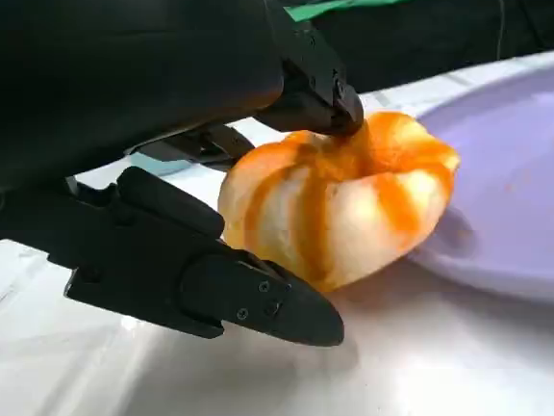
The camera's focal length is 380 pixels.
### Say whether the bread located at (343, 200) is located less than 16 centimeters from the camera that shot this. (yes/no)
Yes

### For this image, is the camera closer to point (170, 352) or not, when compared with point (550, 369)? (yes/no)
No

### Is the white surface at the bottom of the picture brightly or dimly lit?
It is brightly lit, with some patches looking washed out.

### Please tell me the depth of point (477, 349) as seen from the camera.
About 11.3 centimeters

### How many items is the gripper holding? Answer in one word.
One

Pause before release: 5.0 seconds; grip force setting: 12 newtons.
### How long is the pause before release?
The pause before release is 5.0 seconds.

### More than 10 centimeters between the camera and the plate located at (525, 161)? (yes/no)
Yes

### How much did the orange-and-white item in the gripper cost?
I can't tell its price from a photo.

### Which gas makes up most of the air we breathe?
Nitrogen makes up most of the air, at about 78 percent.

